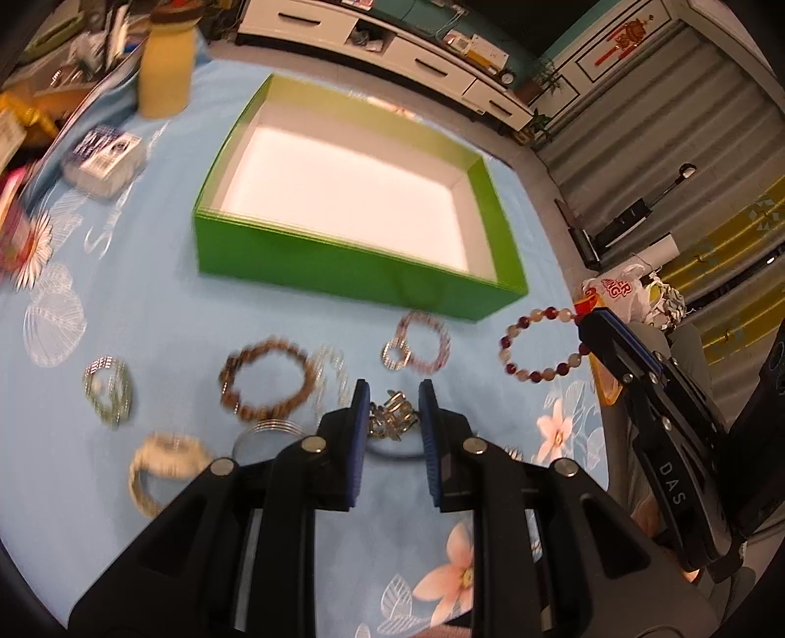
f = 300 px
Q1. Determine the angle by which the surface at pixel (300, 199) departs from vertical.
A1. around 90°

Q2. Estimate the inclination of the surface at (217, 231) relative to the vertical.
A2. around 2°

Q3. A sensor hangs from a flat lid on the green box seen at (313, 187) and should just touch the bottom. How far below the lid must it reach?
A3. around 7.0cm

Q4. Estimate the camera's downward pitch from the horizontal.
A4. around 53°

